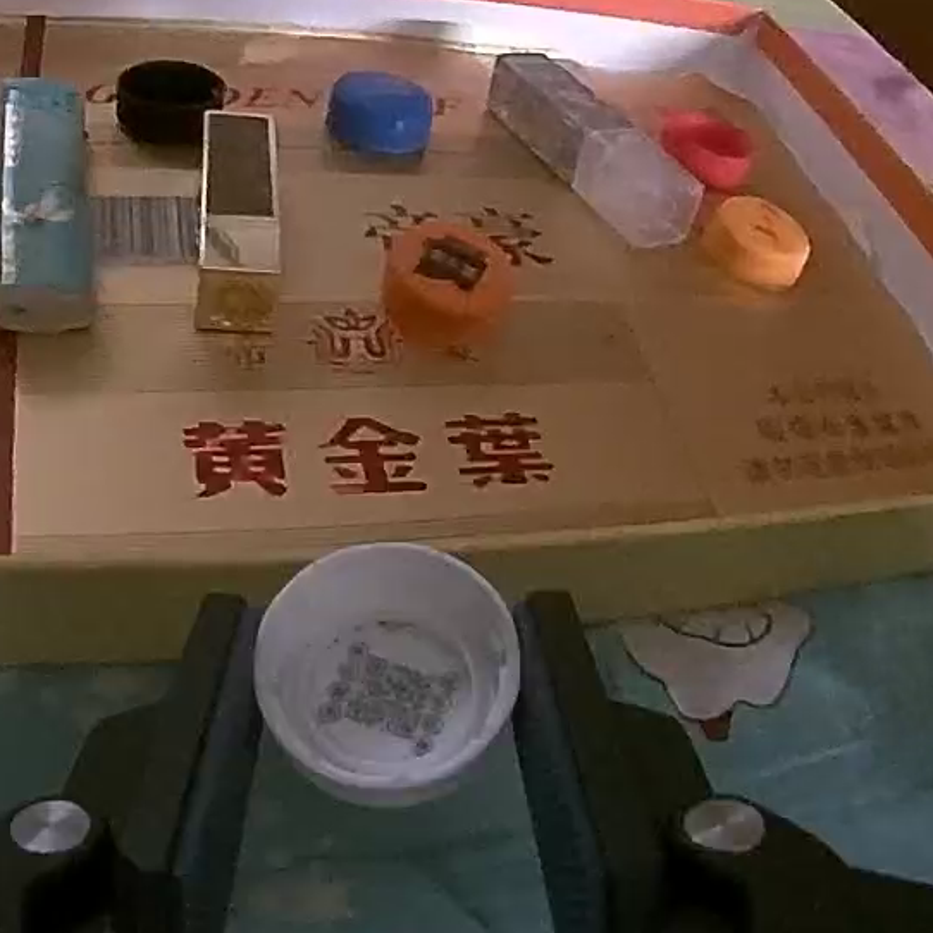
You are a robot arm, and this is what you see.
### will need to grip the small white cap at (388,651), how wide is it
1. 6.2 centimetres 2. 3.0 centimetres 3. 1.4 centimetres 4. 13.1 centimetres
2. 3.0 centimetres

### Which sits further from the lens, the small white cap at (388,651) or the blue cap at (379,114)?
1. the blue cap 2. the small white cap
1. the blue cap

